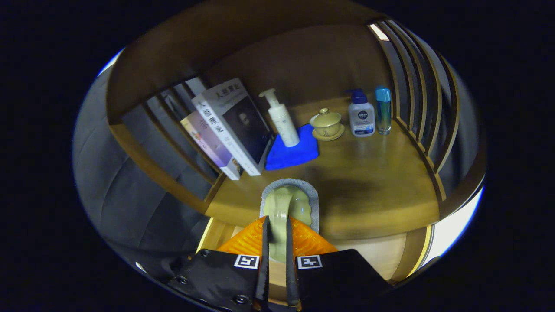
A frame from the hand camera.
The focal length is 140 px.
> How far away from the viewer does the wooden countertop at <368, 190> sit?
About 217 millimeters.
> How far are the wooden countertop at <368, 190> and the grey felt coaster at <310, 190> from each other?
About 132 millimeters.
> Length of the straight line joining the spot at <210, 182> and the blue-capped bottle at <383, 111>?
About 496 millimeters.
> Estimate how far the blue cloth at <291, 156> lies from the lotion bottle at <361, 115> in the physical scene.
About 205 millimeters.
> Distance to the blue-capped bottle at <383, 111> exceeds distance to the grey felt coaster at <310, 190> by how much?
About 69 millimeters.
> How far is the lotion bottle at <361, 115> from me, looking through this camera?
About 270 millimeters.
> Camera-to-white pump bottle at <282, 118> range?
About 326 millimeters.
